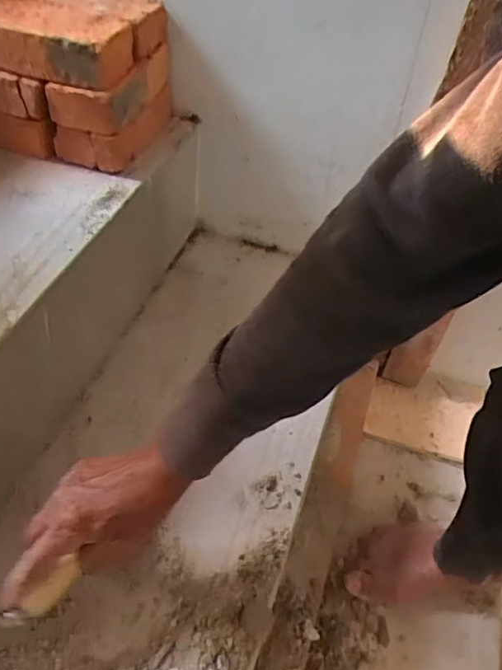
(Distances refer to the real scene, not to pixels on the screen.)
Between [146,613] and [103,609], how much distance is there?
0.04m

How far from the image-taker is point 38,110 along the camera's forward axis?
0.57 metres

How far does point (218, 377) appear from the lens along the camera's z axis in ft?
1.26

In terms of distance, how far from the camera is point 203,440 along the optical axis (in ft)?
1.26

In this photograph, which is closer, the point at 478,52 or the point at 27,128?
the point at 478,52

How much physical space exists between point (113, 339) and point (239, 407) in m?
0.33

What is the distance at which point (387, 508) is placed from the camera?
2.441 feet

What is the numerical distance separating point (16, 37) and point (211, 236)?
0.35 meters

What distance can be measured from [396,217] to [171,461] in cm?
23.1

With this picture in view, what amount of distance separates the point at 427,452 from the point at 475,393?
138mm

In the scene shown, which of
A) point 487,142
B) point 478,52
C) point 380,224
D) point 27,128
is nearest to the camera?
point 487,142

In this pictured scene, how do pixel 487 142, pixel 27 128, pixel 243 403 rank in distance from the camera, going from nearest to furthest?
1. pixel 487 142
2. pixel 243 403
3. pixel 27 128

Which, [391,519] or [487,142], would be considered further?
[391,519]

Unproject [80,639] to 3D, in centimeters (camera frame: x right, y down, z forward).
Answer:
(-14.9, 26.5, 44.6)

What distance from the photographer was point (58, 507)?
1.278 ft

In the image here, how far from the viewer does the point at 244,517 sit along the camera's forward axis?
0.54m

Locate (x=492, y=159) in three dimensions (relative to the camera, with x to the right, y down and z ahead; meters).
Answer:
(0.112, -0.081, 0.257)

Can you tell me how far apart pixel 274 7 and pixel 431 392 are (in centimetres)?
58.4

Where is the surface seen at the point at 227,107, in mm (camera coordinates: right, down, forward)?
(-34, -312, 754)

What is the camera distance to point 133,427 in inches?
23.48

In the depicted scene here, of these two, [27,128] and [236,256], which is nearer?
[27,128]

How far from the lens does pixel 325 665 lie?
594 millimetres

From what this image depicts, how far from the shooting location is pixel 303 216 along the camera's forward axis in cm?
79.9
